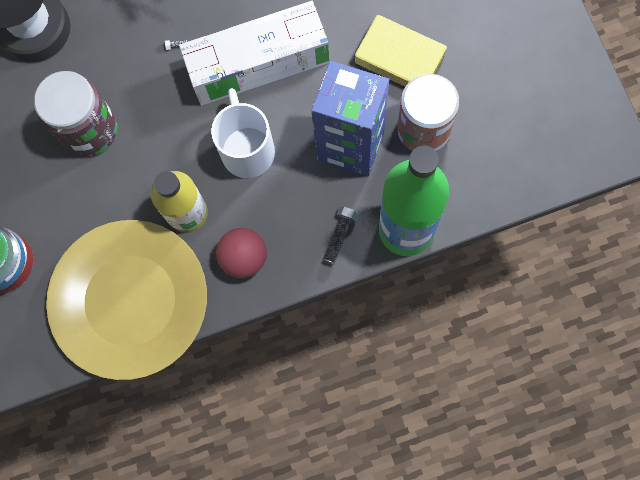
which one is more distant the jar at (75, 113) or the point at (390, 278)
Answer: My answer is the point at (390, 278).
Which would the camera see as farther away: the point at (101, 390) or the bolt at (340, 232)?
Answer: It's the point at (101, 390).
Checking: how far is the can at (427, 112) from the point at (390, 278)? No need to be exact.
Answer: My estimate is 0.8m.
